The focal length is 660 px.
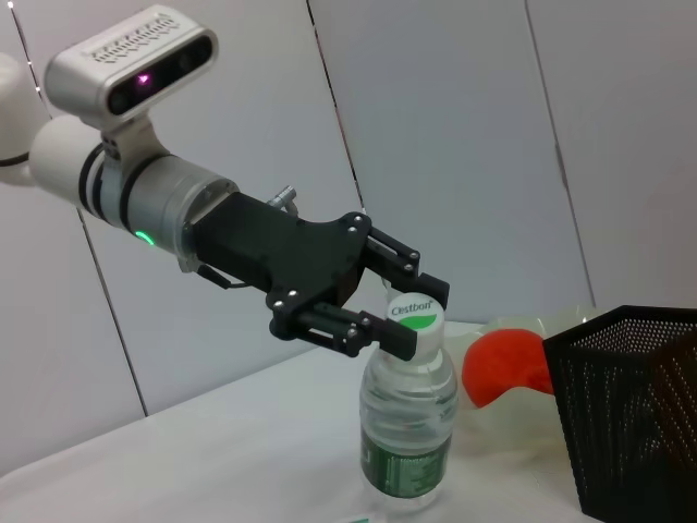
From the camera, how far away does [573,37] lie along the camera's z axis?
63.9 centimetres

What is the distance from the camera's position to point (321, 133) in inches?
40.25

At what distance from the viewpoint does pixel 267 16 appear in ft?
3.213

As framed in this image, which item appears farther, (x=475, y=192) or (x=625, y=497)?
(x=475, y=192)

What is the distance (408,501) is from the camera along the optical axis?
45.1 centimetres

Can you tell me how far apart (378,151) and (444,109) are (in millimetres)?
172

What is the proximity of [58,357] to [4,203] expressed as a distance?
206 mm

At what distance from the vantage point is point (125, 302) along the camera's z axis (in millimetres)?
897

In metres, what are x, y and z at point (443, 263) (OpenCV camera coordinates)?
(0.124, 0.001, 0.927)

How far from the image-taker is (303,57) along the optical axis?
100.6 centimetres

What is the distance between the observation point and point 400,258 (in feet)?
1.317

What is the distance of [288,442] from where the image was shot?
25.94 inches

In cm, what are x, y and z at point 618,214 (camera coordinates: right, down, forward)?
(26.0, -4.8, 65.9)

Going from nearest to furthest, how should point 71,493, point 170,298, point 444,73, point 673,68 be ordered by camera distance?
point 673,68 < point 71,493 < point 444,73 < point 170,298

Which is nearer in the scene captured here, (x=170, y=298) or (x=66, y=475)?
(x=66, y=475)

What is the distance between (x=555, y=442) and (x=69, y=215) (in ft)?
2.183

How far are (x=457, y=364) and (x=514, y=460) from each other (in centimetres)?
13.9

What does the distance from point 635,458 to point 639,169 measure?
352 mm

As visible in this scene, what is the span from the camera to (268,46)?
979 millimetres

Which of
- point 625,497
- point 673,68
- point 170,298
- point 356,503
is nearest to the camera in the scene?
point 625,497

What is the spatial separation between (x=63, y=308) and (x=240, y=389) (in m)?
0.251

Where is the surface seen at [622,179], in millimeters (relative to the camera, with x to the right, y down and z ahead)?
(257, -81, 642)

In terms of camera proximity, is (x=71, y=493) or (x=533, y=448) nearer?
(x=533, y=448)
